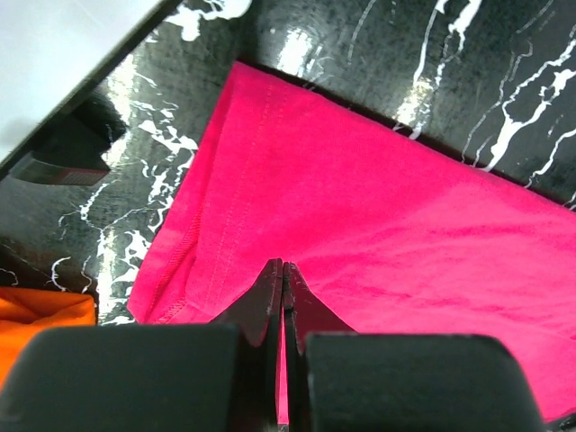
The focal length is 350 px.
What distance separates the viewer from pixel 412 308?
0.871 ft

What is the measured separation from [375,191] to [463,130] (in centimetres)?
5.2

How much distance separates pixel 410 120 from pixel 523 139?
69 millimetres

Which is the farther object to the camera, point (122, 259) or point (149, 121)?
point (122, 259)

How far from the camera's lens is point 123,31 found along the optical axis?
10.5cm

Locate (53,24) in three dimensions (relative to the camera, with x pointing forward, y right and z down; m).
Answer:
(0.094, -0.064, -0.053)

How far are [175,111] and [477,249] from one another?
0.202 meters

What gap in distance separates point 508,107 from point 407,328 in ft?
0.593

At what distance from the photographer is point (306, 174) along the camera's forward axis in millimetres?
172

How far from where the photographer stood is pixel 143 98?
143mm

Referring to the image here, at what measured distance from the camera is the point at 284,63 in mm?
142

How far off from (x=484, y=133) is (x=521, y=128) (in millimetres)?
20

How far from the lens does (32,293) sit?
20.1cm

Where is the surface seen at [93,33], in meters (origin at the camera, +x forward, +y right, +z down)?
(0.102, -0.058, -0.055)

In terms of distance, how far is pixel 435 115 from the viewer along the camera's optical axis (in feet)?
0.549

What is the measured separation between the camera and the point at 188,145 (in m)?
0.159

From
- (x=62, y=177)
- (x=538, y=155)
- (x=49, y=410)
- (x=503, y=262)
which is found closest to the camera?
(x=49, y=410)

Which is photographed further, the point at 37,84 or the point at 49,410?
the point at 37,84

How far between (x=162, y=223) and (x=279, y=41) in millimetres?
108

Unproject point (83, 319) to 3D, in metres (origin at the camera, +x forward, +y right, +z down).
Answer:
(0.207, -0.123, 0.060)

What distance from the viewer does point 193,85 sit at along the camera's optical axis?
0.142m

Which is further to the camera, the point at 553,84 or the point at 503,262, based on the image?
the point at 503,262

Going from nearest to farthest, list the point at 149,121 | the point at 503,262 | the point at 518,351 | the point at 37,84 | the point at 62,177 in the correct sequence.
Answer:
1. the point at 37,84
2. the point at 62,177
3. the point at 149,121
4. the point at 503,262
5. the point at 518,351
